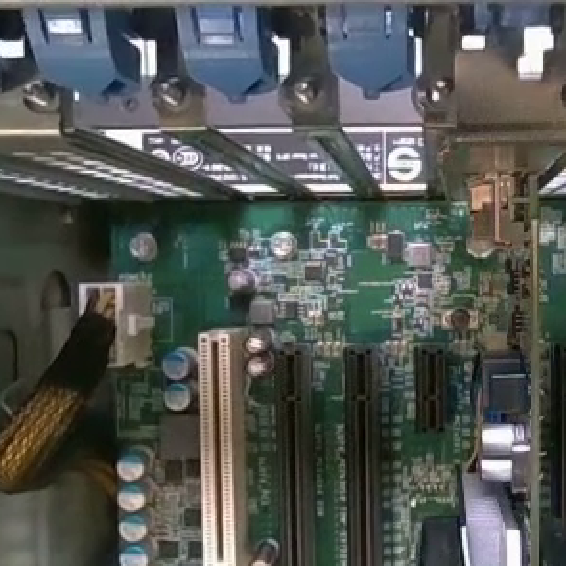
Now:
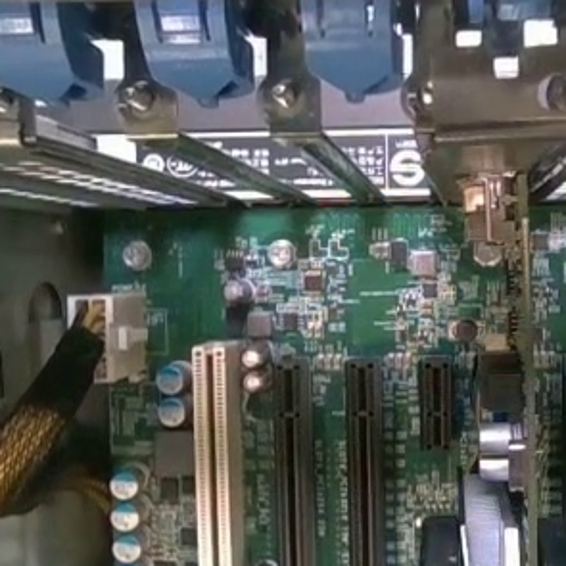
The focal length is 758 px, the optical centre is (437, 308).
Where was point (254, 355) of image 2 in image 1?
[257, 342]
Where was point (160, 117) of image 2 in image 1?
[190, 112]
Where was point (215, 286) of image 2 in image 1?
[220, 276]
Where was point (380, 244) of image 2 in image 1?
[378, 236]
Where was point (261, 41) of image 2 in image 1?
[285, 42]
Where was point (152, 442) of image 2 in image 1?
[157, 426]
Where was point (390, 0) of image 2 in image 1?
[406, 8]
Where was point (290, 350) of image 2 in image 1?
[291, 337]
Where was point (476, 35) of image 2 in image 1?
[481, 39]
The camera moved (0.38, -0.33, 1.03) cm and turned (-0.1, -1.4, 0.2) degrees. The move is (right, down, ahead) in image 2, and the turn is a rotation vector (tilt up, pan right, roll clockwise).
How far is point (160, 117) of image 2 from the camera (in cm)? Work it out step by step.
Match in image 1: (190, 112)
Lens distortion: small
With the camera's turn undone = (190, 112) rotated by (0.1, 1.4, -0.2) degrees = (210, 113)
Disparity in x = 210 − 160 = 50 px
Pixels from centre = 210 − 437 = -227 px
Depth = (focal length × move right − pixels from centre × move ahead) / disparity = (758 × 0.38 − (-227) × 1.03) / 50 = (288.04 − (-233.81)) / 50 = 521.85 / 50 = 10.4 cm
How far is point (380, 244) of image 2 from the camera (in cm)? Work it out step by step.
Match in image 1: (378, 236)
Lens distortion: small
With the camera's turn undone = (378, 236) rotated by (0.1, 1.4, -0.2) degrees = (396, 235)
Disparity in x = 396 − 380 = 16 px
Pixels from centre = 396 − 437 = -41 px
Depth = (focal length × move right − pixels from centre × move ahead) / disparity = (758 × 0.38 − (-41) × 1.03) / 16 = (288.04 − (-42.23)) / 16 = 330.27 / 16 = 20.6 cm
